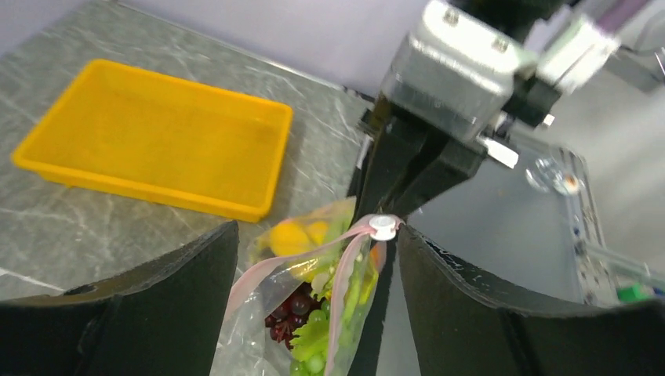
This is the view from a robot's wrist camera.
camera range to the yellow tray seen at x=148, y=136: 24.2 in
